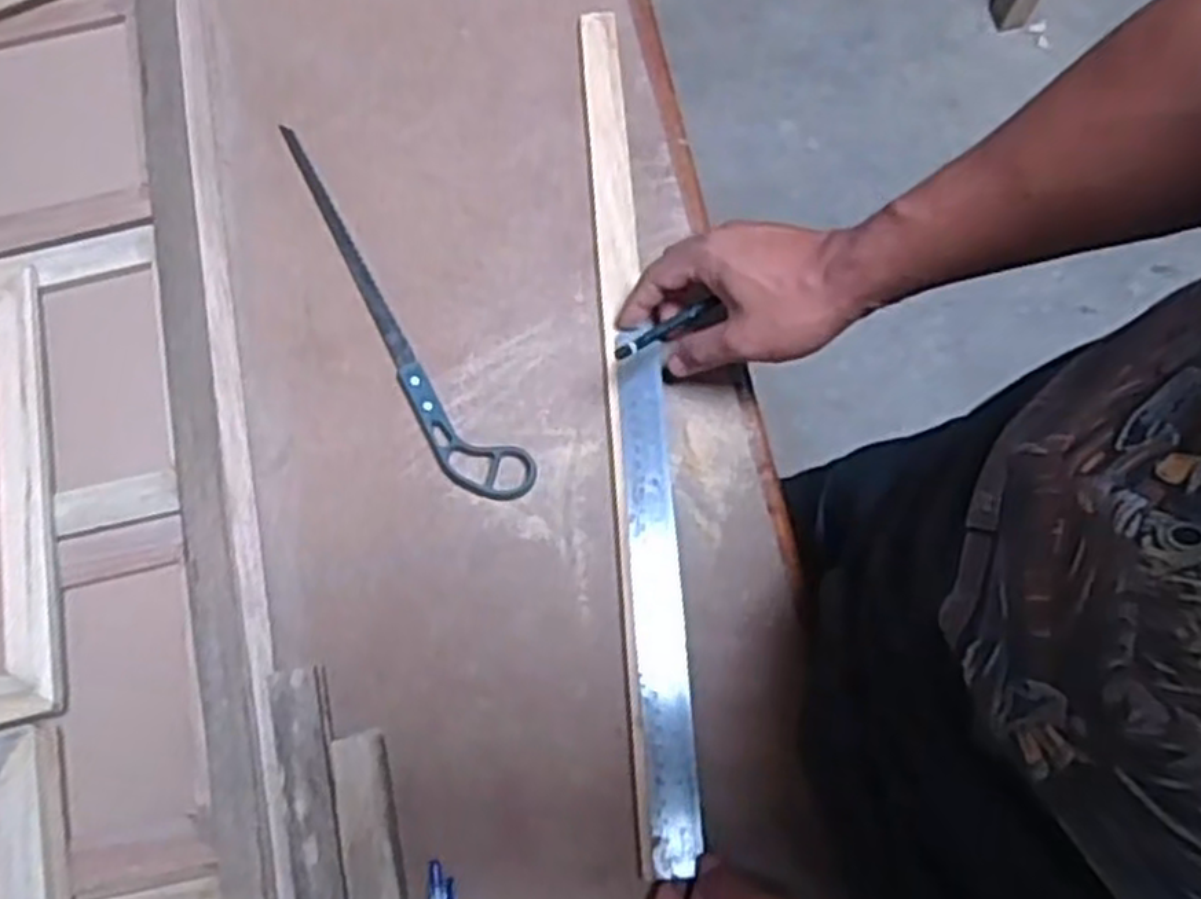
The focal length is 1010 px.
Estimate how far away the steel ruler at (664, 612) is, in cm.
61.2
